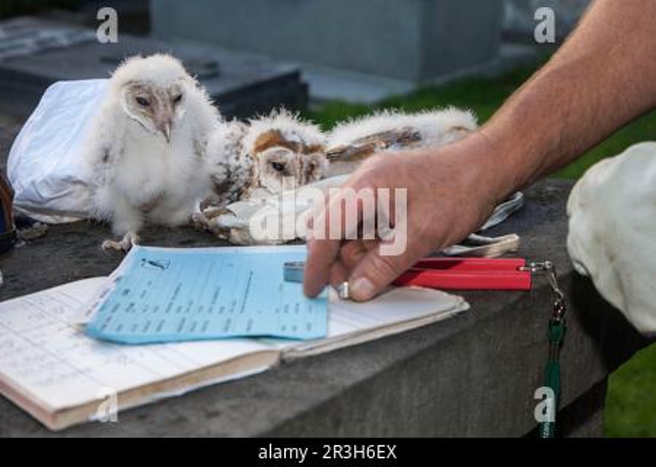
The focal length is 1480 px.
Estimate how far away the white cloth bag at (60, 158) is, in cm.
122.8
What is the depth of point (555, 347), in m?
1.004
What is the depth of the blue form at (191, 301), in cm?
96.6
